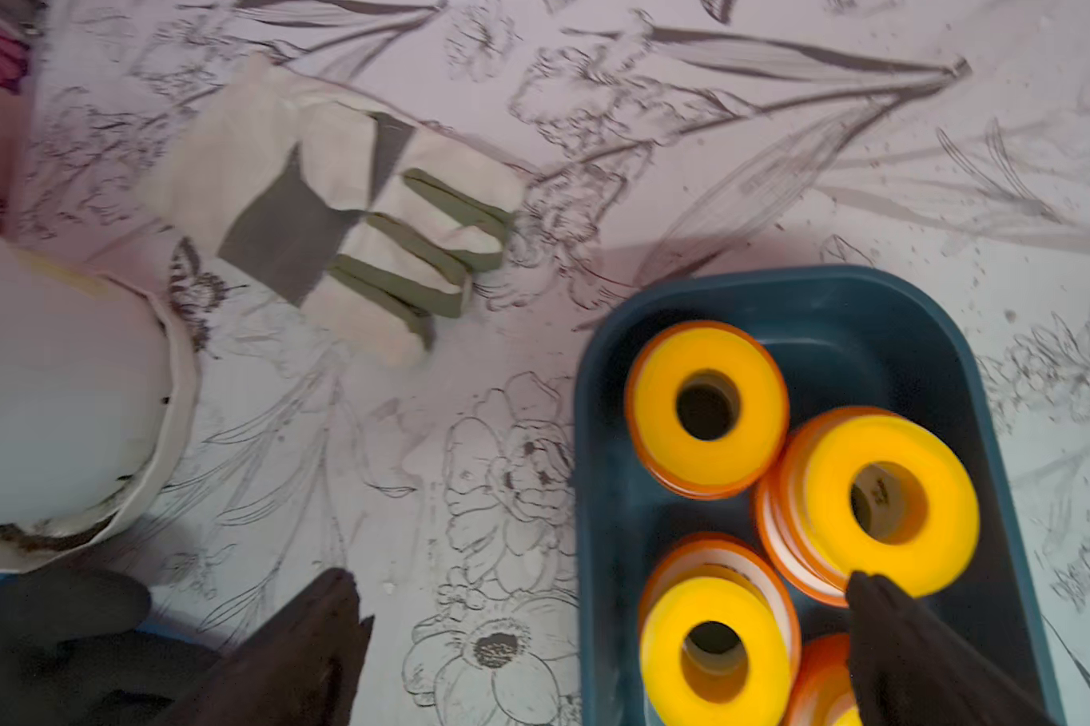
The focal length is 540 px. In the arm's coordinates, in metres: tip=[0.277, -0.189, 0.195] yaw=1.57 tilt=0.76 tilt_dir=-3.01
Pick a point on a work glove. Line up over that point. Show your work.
Work glove: pixel (353, 218)
Where the gripper would land: (655, 513)
Error right in the image ≈ -0.191 m
Error up in the image ≈ 0.167 m
Image right, in the arm's axes = (cos(yaw), sin(yaw)) = (cos(1.57), sin(1.57)) = (0.001, 1.000)
Image up, in the arm's axes = (-sin(yaw), cos(yaw)) = (-1.000, 0.001)
Move = error right * image right + error up * image up = -0.191 * (0.001, 1.000) + 0.167 * (-1.000, 0.001) = (-0.167, -0.191) m
New position = tip + move = (0.277, -0.189) + (-0.167, -0.191) = (0.110, -0.380) m
Length of the move = sqrt((-0.167)^2 + (-0.191)^2) = 0.254 m
Lined up to begin with (within 0.02 m)? 0.254 >= 0.02, so no
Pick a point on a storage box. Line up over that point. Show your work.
Storage box: pixel (844, 309)
Where the gripper would land: (655, 513)
Error right in the image ≈ 0.097 m
Error up in the image ≈ 0.091 m
Image right, in the arm's axes = (cos(yaw), sin(yaw)) = (cos(1.57), sin(1.57)) = (0.001, 1.000)
Image up, in the arm's axes = (-sin(yaw), cos(yaw)) = (-1.000, 0.001)
Move = error right * image right + error up * image up = 0.097 * (0.001, 1.000) + 0.091 * (-1.000, 0.001) = (-0.091, 0.097) m
New position = tip + move = (0.277, -0.189) + (-0.091, 0.097) = (0.186, -0.092) m
Length of the move = sqrt((-0.091)^2 + 0.097^2) = 0.133 m
Lined up to begin with (within 0.02 m)? 0.133 >= 0.02, so no
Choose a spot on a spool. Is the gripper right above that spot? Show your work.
Spool: pixel (819, 708)
Where the gripper would land: (655, 513)
Error right in the image ≈ 0.067 m
Error up in the image ≈ -0.067 m
Image right, in the arm's axes = (cos(yaw), sin(yaw)) = (cos(1.57), sin(1.57)) = (0.001, 1.000)
Image up, in the arm's axes = (-sin(yaw), cos(yaw)) = (-1.000, 0.001)
Move = error right * image right + error up * image up = 0.067 * (0.001, 1.000) + (-0.067) * (-1.000, 0.001) = (0.067, 0.067) m
New position = tip + move = (0.277, -0.189) + (0.067, 0.067) = (0.344, -0.122) m
Length of the move = sqrt(0.067^2 + 0.067^2) = 0.095 m
Lined up (within 0.02 m)? 0.095 >= 0.02, so no
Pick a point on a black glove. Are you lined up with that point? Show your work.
Black glove: pixel (48, 658)
Where the gripper would land: (655, 513)
Error right in the image ≈ -0.315 m
Error up in the image ≈ -0.068 m
Image right, in the arm's axes = (cos(yaw), sin(yaw)) = (cos(1.57), sin(1.57)) = (0.001, 1.000)
Image up, in the arm's axes = (-sin(yaw), cos(yaw)) = (-1.000, 0.001)
Move = error right * image right + error up * image up = -0.315 * (0.001, 1.000) + (-0.068) * (-1.000, 0.001) = (0.068, -0.315) m
New position = tip + move = (0.277, -0.189) + (0.068, -0.315) = (0.345, -0.504) m
Length of the move = sqrt(0.068^2 + (-0.315)^2) = 0.322 m
Lined up (within 0.02 m)? 0.322 >= 0.02, so no
